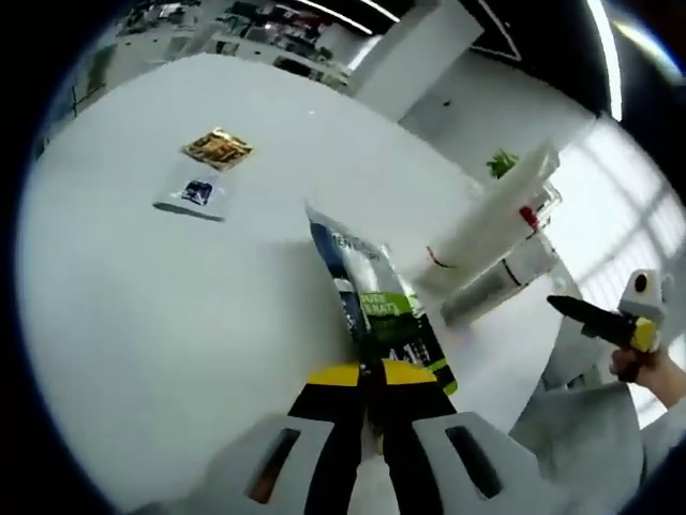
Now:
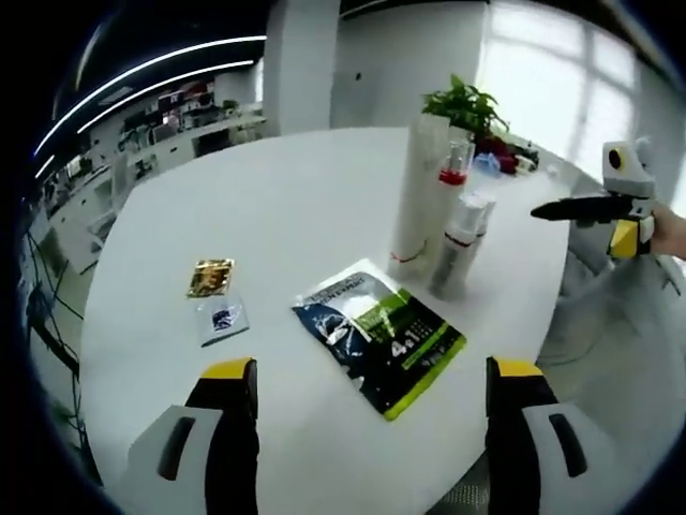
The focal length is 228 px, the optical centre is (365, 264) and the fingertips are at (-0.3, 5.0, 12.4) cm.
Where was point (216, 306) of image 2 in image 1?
[203, 176]
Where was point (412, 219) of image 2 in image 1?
[474, 229]
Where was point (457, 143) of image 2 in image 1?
[548, 191]
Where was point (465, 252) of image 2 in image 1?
[508, 292]
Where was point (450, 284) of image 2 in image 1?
[466, 317]
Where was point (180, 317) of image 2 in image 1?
[160, 165]
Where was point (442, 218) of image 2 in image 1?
[500, 248]
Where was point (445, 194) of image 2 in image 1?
[515, 227]
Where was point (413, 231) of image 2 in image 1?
[466, 241]
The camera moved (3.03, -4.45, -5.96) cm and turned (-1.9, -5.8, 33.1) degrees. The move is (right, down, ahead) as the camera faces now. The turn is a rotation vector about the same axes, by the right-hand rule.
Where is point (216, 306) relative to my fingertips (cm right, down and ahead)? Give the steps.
Match in image 1: (203, 176)
Lens distortion: too large to triangulate
Estimated depth ≈ 21.8 cm
Right of the camera ≈ -17.1 cm
Down from the camera ≈ 4.9 cm
From the fingertips = (right, down, depth) - fingertips = (-17.1, 4.9, 21.8) - (-0.3, 5.0, 12.4) = (-16.8, -0.1, 9.4) cm
Between the fingers? no
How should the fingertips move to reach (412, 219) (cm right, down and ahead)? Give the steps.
Match in image 1: (474, 229)
Lens distortion: too large to triangulate
Estimated depth ≈ 21.9 cm
Right of the camera ≈ 4.6 cm
Down from the camera ≈ -4.5 cm
From the fingertips = (right, down, depth) - fingertips = (4.6, -4.5, 21.9) - (-0.3, 5.0, 12.4) = (4.9, -9.5, 9.5) cm
Between the fingers? no
